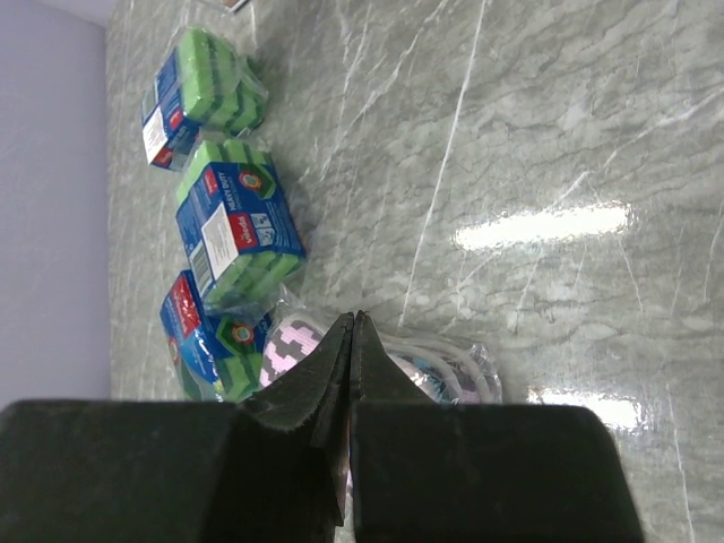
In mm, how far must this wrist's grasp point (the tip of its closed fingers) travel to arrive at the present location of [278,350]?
158

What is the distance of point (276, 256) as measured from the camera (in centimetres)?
33.9

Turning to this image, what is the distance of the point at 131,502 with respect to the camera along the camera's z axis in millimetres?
29

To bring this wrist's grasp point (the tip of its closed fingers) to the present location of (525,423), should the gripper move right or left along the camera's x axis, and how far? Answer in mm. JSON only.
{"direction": "right", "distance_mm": 17}

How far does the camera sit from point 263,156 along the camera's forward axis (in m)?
0.390

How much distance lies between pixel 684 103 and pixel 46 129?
88.2 cm

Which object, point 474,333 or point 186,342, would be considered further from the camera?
point 186,342

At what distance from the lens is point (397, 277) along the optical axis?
296mm

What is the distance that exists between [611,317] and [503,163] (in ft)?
0.317

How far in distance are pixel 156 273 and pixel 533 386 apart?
519mm

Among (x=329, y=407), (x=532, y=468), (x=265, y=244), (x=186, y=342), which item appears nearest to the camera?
(x=532, y=468)

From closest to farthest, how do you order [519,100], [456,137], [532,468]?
[532,468] < [519,100] < [456,137]

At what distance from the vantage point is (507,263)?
24.1 centimetres

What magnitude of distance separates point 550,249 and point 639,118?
70 mm

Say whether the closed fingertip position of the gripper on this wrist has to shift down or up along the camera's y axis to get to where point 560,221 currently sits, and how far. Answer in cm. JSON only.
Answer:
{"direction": "up", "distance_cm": 4.2}

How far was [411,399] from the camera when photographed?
7.8cm

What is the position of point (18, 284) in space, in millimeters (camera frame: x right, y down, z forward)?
(-552, 24, 688)

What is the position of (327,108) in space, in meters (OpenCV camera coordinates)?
(-0.034, -0.126, 0.346)

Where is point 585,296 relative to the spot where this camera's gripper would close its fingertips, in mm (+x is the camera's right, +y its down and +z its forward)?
(108, -5, 63)

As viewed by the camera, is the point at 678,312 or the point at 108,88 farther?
the point at 108,88

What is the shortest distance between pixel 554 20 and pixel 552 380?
0.182m

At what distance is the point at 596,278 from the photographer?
0.686 feet

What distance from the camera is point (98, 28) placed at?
2.623 feet

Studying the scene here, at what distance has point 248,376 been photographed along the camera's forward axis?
0.349 meters

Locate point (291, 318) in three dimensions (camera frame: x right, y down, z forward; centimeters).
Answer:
(-5.4, 3.3, 30.2)

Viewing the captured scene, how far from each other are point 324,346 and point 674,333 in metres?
0.161

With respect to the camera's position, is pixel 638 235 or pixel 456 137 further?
pixel 456 137
